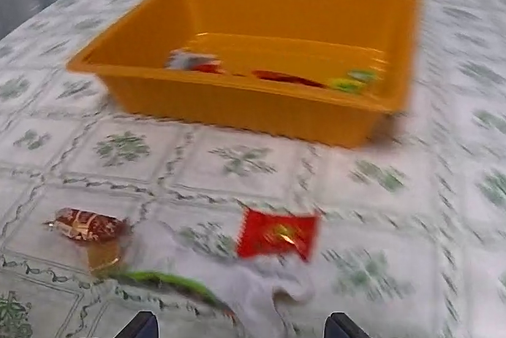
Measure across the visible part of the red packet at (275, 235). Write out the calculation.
True size ≈ 4.5 cm
Opposite edges: (240, 232), (314, 239)
Size in pixels = sqrt((314 - 240)^2 + (239 - 232)^2) = 74 px
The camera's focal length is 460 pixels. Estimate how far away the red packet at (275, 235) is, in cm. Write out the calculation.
Depth = focal length * true size / size in pixels = 460 * 4.5 / 74 = 28.0 cm
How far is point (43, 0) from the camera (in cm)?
90.5
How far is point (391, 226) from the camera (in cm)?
27.9
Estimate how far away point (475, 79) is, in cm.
39.4
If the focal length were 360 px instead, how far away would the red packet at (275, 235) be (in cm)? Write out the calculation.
Depth = focal length * true size / size in pixels = 360 * 4.5 / 74 = 21.9 cm
